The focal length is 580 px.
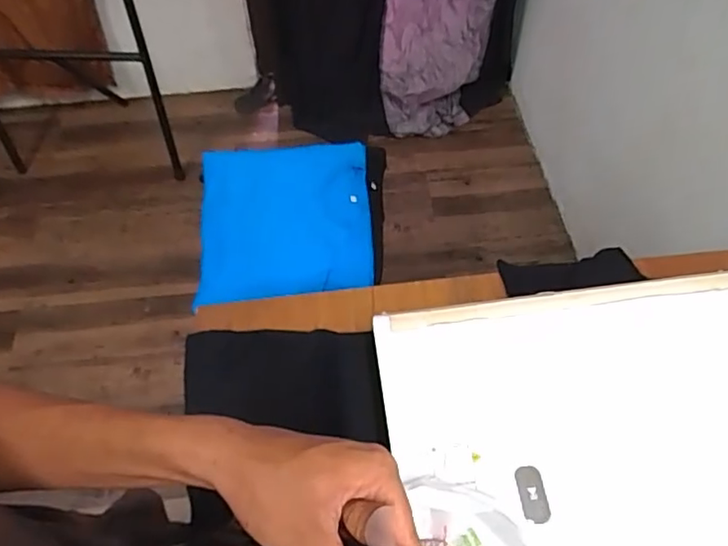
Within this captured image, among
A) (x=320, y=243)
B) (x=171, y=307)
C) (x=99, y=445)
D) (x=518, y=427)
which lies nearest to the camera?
(x=99, y=445)

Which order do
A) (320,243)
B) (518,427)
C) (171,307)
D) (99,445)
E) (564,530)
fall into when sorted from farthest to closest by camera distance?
(171,307) → (320,243) → (518,427) → (564,530) → (99,445)

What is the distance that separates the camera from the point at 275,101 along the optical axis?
6.975ft

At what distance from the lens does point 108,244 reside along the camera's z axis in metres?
1.826

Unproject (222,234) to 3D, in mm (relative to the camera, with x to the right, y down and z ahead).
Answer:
(-282, -78, 1158)

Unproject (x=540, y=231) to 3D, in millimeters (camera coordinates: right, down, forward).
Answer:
(561, -134, 1856)

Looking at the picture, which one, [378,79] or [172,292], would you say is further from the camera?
[378,79]

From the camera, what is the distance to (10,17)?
1738mm

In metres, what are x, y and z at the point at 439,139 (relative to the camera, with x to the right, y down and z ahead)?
(0.264, -0.470, 2.049)

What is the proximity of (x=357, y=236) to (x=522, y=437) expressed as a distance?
65.4 centimetres

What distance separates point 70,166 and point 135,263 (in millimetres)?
483

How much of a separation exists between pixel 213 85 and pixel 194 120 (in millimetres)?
146

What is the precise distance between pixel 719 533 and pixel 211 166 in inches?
40.72

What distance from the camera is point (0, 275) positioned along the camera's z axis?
174.6 cm

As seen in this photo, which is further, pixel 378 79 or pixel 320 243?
pixel 378 79

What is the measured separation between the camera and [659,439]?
0.561m

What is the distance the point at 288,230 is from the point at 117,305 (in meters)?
0.806

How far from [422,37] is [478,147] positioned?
0.421 metres

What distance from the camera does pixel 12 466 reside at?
33.5 centimetres

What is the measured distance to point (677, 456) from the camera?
551mm

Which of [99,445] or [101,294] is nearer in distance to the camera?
[99,445]

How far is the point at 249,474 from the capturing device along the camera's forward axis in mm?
314

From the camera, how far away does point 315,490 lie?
31.4 centimetres
